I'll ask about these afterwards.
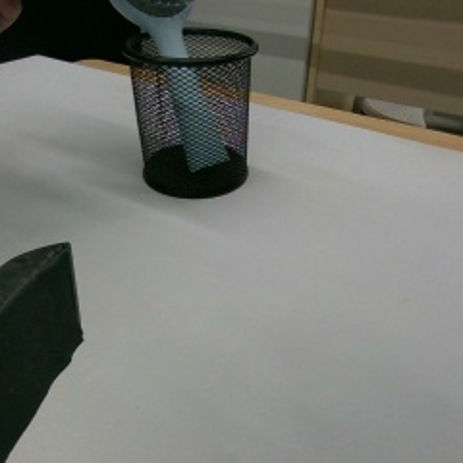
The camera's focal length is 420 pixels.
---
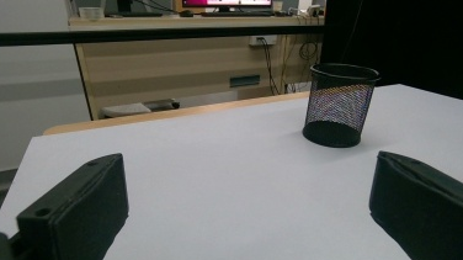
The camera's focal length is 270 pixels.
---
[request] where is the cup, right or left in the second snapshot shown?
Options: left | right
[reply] right
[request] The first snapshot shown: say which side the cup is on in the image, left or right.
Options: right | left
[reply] left
